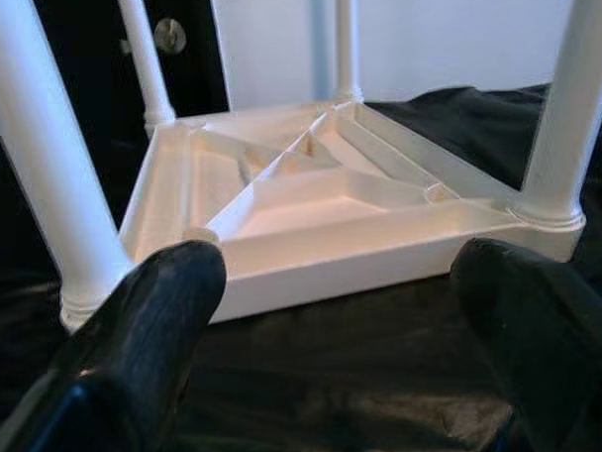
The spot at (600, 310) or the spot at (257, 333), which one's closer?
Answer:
The spot at (600, 310)
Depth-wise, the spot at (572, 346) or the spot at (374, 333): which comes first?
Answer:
The spot at (572, 346)
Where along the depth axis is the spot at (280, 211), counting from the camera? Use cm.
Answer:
Roughly 41.7 cm
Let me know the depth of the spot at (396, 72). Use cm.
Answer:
Roughly 85.3 cm
